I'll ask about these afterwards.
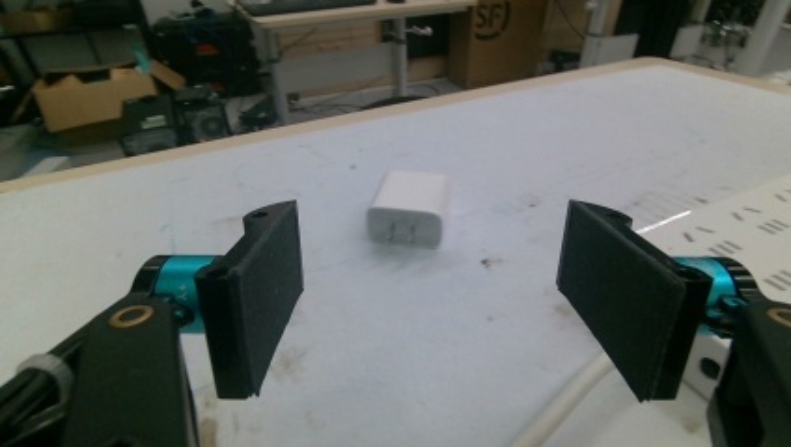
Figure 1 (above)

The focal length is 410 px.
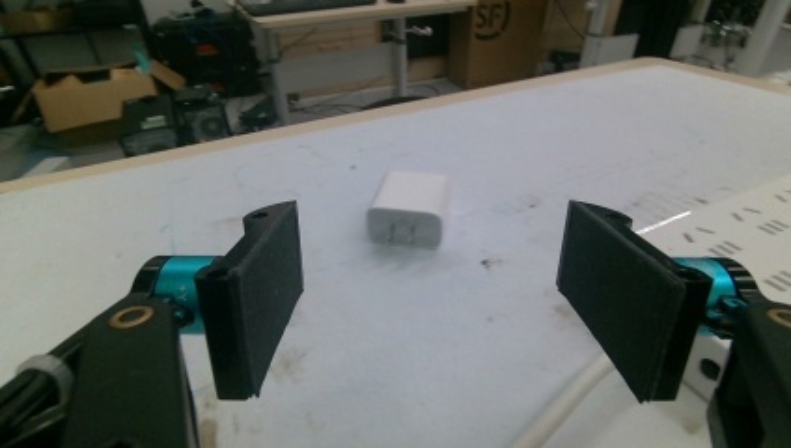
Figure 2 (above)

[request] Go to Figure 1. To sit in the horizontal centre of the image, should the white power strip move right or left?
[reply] Left
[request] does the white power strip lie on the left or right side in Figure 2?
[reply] Right
